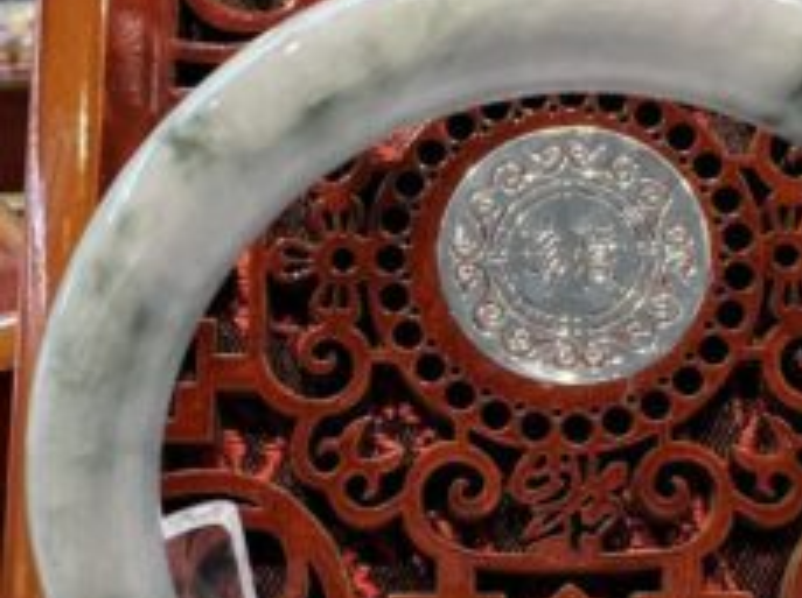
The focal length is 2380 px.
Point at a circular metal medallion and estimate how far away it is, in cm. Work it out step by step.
Position in the image: (576, 257)
Edges: (439, 246), (709, 264)
Size in pixels = √((709 - 439)² + (264 - 246)²) = 271 px
Actual size ≈ 2.3 cm
Distance = focal length · actual size / size in pixels = 2380 · 2.3 / 271 = 20.2 cm
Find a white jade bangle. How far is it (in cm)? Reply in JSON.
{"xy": [628, 54], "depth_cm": 15.4}
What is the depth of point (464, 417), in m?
0.204
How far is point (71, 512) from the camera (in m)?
0.158
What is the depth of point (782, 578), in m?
0.210
